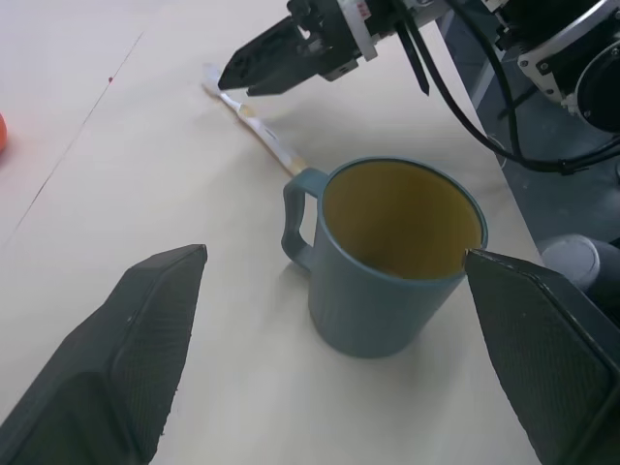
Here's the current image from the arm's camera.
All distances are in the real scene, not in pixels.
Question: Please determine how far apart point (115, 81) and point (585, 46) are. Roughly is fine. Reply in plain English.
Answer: The direct distance between point (115, 81) and point (585, 46) works out to 41 centimeters.

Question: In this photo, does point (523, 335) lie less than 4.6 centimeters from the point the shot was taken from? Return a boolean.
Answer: False

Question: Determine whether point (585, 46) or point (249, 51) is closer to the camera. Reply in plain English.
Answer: Weighing point (585, 46) against point (249, 51) for camera distance, the nearer is point (585, 46).

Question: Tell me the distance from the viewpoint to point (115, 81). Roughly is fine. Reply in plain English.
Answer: Point (115, 81) appears at a camera distance of 39 centimeters.

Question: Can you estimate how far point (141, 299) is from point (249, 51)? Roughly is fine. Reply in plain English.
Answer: In the real scene, point (249, 51) and point (141, 299) are separated by 27 centimeters, point to point.

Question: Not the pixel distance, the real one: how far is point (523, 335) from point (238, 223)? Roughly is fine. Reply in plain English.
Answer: The 3D distance between point (523, 335) and point (238, 223) comes to 22 centimeters.

